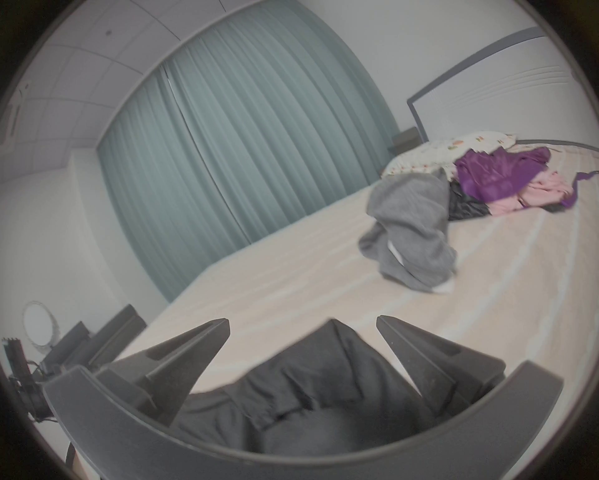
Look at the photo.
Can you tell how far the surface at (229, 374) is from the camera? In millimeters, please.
182
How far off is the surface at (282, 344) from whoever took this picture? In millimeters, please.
204
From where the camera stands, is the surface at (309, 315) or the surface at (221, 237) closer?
surface at (309, 315)
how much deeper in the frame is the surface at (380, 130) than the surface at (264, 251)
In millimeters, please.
419
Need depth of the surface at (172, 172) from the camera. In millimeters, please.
1282
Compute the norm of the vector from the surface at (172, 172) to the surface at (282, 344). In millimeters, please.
1828
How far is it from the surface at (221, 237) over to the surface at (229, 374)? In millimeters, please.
1464
